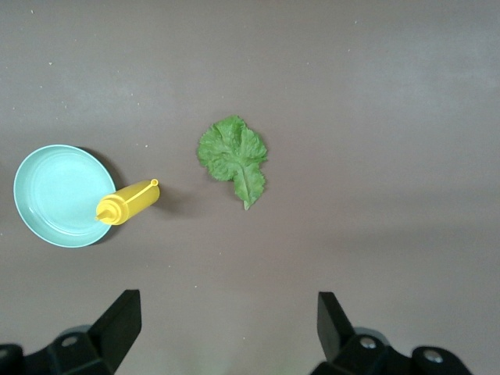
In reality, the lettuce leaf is 0.145 metres wide.
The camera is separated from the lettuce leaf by 0.546 metres.
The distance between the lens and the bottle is 0.442 metres.
